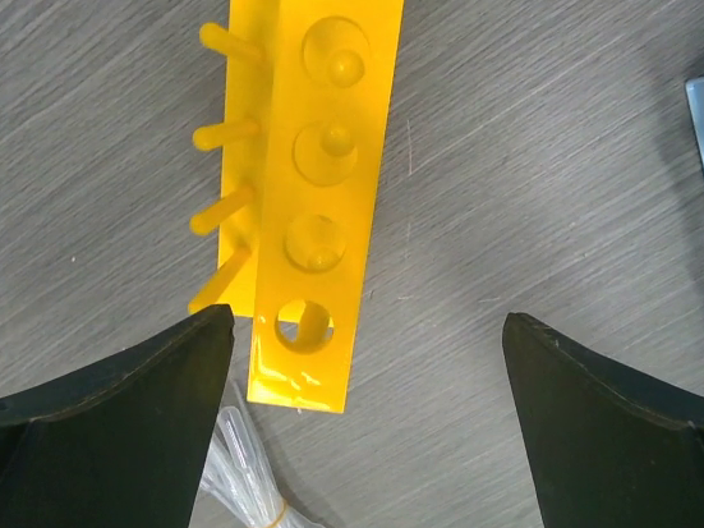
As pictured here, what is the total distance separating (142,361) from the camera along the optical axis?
10.2 centimetres

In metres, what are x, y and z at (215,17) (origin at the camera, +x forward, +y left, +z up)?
(0.240, 0.065, 0.118)

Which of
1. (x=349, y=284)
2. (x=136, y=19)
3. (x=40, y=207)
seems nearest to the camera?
(x=349, y=284)

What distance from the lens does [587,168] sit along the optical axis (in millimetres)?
254

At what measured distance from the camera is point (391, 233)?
0.268 metres

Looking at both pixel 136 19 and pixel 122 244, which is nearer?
pixel 136 19

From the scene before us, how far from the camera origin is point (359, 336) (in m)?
0.287

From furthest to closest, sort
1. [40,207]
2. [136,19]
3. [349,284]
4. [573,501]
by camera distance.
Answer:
[40,207] → [136,19] → [349,284] → [573,501]

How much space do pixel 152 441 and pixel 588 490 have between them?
84 mm

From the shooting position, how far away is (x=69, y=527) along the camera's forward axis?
75mm

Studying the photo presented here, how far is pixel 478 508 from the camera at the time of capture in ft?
1.051

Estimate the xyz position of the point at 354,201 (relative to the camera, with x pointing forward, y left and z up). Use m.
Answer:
(0.173, -0.001, 0.022)

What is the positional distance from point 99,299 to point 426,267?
184 millimetres

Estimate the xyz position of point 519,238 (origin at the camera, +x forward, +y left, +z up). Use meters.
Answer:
(0.266, -0.091, 0.014)

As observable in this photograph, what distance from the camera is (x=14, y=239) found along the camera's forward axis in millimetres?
277

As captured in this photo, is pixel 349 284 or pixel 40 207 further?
pixel 40 207

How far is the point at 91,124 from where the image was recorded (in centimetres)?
25.7

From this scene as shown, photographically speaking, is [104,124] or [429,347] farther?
[429,347]

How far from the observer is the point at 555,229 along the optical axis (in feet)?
0.867

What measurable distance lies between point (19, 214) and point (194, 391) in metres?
0.212

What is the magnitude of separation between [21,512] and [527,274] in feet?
0.822

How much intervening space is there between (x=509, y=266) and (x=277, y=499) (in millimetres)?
193

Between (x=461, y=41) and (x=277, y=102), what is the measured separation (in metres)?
0.121
